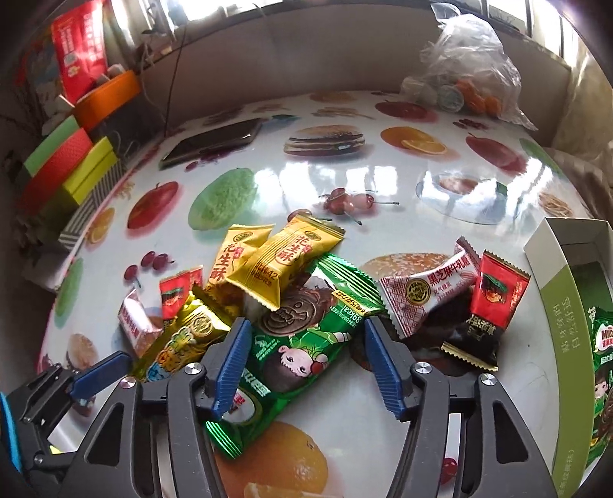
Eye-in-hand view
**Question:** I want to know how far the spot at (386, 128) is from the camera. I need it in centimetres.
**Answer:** The z-distance from the camera to the spot at (386, 128) is 25.1 centimetres.

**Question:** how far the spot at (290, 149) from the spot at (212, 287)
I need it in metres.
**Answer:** From the spot at (290, 149) to the spot at (212, 287) it is 0.186 metres.

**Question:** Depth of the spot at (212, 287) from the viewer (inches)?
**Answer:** Looking through the camera, the spot at (212, 287) is about 5.3 inches away.

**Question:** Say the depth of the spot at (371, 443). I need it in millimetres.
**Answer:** The distance between the lens and the spot at (371, 443) is 89 millimetres.

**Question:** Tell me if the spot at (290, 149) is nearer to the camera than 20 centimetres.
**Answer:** no

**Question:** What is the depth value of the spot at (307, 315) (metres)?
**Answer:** The spot at (307, 315) appears at a camera distance of 0.120 metres.

